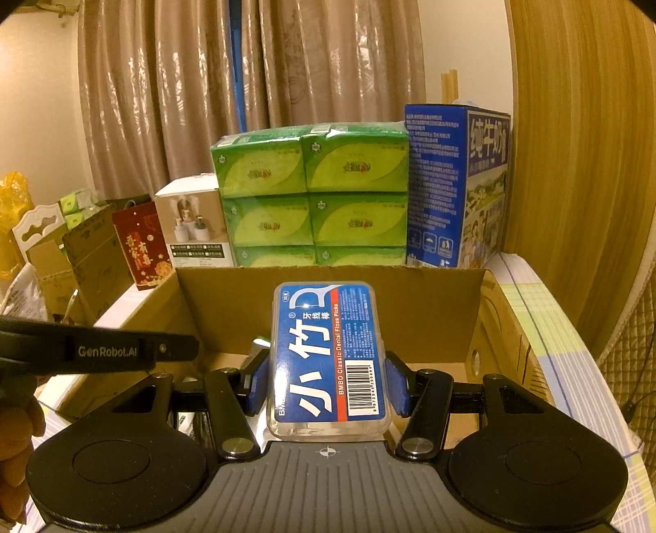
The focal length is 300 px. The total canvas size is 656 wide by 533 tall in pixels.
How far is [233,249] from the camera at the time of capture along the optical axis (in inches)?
18.49

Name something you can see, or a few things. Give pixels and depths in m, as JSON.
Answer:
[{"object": "open cardboard box", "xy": [431, 304], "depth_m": 0.294}]

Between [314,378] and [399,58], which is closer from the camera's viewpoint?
[314,378]

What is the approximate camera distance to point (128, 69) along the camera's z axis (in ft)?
3.413

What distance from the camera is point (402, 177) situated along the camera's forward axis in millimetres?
369

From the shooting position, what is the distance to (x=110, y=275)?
105.8 centimetres

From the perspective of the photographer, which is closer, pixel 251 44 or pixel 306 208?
pixel 306 208

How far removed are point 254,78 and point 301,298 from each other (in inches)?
51.36

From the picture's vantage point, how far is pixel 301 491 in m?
0.044

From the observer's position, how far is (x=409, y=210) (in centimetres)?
42.6

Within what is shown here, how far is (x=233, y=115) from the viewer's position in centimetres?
116.3

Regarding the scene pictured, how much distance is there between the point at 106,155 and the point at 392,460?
2.003m

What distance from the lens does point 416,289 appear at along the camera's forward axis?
0.943ft

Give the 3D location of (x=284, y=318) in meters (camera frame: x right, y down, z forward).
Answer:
(-0.020, 0.017, 0.142)

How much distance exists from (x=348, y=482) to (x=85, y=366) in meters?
0.107

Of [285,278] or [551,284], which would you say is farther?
[551,284]

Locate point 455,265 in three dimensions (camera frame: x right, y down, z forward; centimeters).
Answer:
(18.2, -2.5, 40.8)

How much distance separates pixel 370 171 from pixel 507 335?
26.0cm
